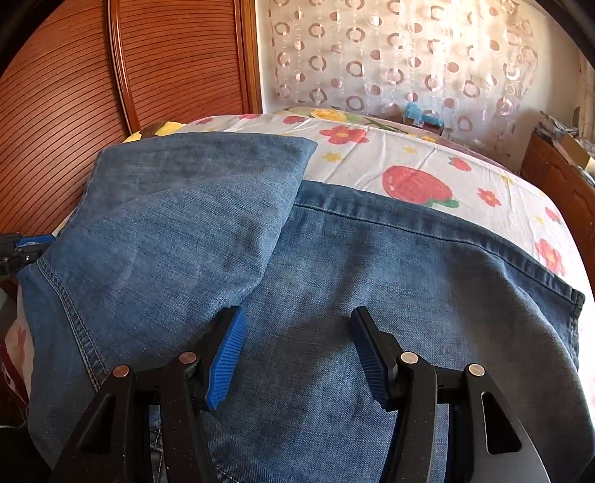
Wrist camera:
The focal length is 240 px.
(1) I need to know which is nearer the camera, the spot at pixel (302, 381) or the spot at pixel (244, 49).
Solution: the spot at pixel (302, 381)
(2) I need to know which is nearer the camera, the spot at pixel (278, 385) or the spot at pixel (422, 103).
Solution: the spot at pixel (278, 385)
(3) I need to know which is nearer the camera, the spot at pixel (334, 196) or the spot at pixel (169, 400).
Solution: the spot at pixel (169, 400)
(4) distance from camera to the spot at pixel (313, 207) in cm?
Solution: 21.0 centimeters
